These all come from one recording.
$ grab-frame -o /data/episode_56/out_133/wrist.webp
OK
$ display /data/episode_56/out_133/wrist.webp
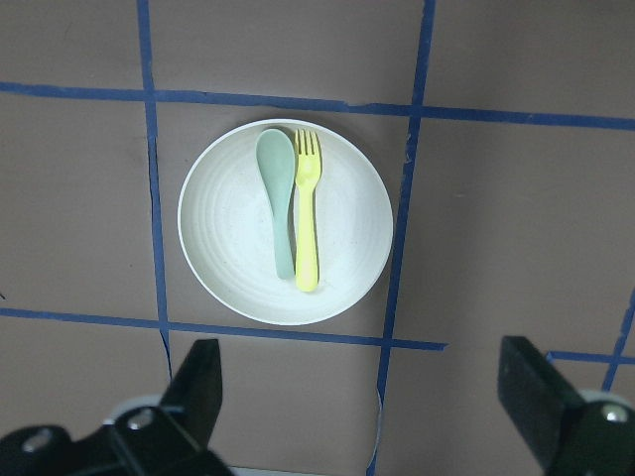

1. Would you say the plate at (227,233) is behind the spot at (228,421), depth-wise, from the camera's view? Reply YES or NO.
NO.
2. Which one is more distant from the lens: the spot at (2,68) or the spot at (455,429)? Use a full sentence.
Between the spot at (2,68) and the spot at (455,429), the one lying at greater depth is the spot at (455,429).
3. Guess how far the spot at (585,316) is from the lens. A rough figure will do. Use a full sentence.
The spot at (585,316) sits 467 millimeters from the camera.
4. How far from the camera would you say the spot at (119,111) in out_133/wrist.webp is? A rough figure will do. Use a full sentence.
In camera coordinates, the spot at (119,111) in out_133/wrist.webp has a depth of 424 millimeters.
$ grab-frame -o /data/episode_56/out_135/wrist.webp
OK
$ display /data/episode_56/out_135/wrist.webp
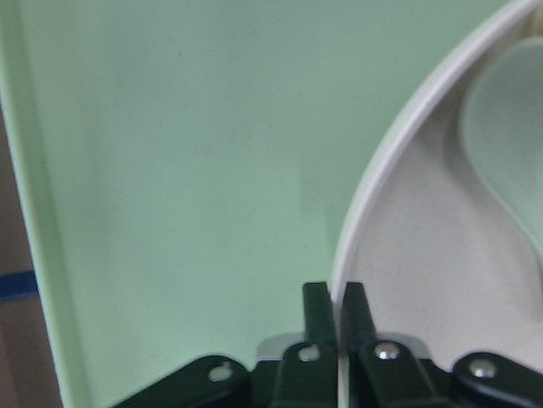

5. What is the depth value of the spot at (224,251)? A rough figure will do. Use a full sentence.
The distance from the camera to the spot at (224,251) comes out to 187 millimeters.
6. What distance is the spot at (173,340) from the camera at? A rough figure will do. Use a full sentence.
The range from the camera to the spot at (173,340) is 191 millimeters.
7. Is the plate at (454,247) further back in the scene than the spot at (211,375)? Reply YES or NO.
YES.
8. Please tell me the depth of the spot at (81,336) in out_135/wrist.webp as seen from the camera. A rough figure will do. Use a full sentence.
The range from the camera to the spot at (81,336) in out_135/wrist.webp is 180 millimeters.
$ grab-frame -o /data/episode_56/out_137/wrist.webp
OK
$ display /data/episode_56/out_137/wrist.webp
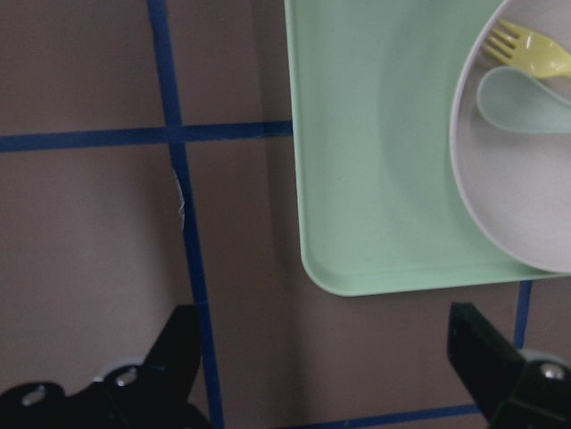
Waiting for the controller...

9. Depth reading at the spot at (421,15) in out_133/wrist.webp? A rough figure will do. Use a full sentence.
Seen from the camera, the spot at (421,15) in out_133/wrist.webp lies at a depth of 385 millimeters.
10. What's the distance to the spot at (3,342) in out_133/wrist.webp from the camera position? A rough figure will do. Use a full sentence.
The depth of the spot at (3,342) in out_133/wrist.webp is 513 millimeters.
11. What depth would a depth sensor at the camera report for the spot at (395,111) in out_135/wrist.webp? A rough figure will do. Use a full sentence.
The depth of the spot at (395,111) in out_135/wrist.webp is 187 millimeters.
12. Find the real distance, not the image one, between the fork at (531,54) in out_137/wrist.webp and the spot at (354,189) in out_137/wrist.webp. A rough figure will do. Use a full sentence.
The Euclidean distance from the fork at (531,54) in out_137/wrist.webp to the spot at (354,189) in out_137/wrist.webp measures 134 millimeters.
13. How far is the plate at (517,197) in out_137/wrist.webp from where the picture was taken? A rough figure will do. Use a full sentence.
Along the camera's viewing axis, the plate at (517,197) in out_137/wrist.webp is 285 millimeters out.
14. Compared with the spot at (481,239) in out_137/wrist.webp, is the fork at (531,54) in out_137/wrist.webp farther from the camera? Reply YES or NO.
NO.
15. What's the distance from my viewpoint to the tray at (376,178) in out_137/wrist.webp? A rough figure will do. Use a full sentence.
The depth of the tray at (376,178) in out_137/wrist.webp is 272 millimeters.
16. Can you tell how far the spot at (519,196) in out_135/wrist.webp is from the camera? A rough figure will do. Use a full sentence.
The depth of the spot at (519,196) in out_135/wrist.webp is 170 millimeters.
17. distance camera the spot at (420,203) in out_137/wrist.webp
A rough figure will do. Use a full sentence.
The estimated depth of the spot at (420,203) in out_137/wrist.webp from the camera is 281 millimeters.
